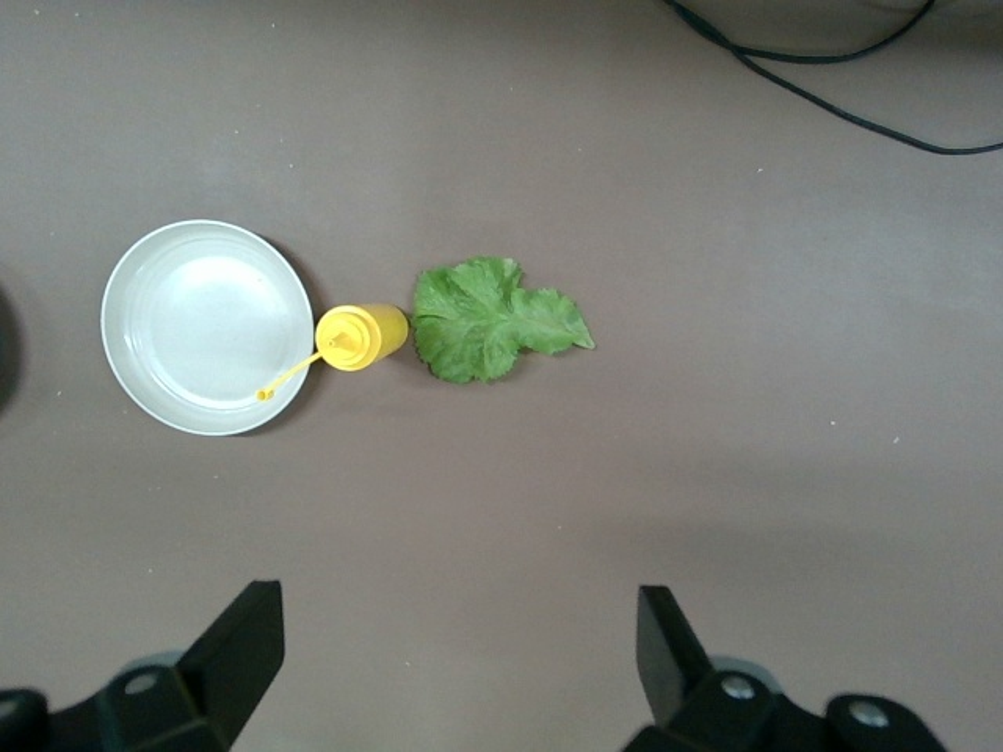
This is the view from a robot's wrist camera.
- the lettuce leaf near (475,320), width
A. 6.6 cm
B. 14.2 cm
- B.
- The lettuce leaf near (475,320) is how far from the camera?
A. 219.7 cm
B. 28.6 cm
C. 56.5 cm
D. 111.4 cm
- C.
